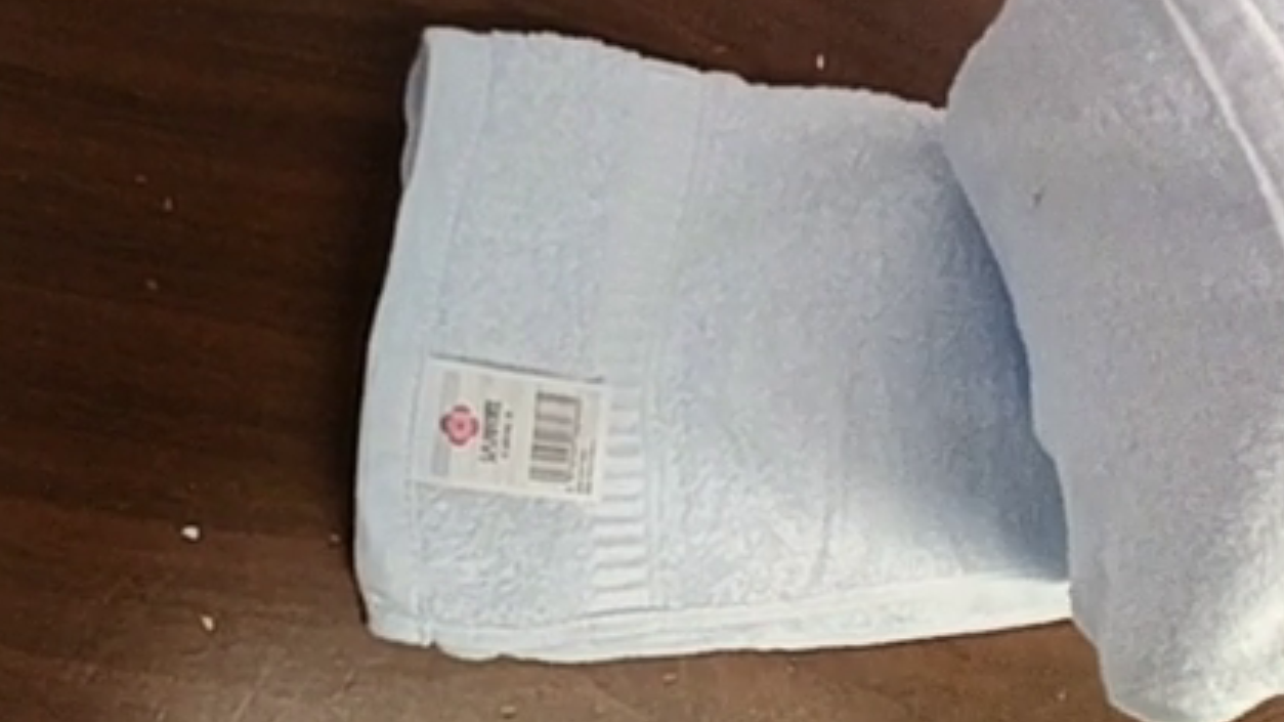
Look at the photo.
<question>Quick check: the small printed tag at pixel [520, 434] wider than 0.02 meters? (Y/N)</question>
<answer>Y.</answer>
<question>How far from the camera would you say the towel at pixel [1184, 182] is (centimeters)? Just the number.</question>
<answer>15.6</answer>
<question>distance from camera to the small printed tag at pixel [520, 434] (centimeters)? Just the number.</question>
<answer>25.5</answer>
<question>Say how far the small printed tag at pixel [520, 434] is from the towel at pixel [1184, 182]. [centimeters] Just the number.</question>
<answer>16.3</answer>
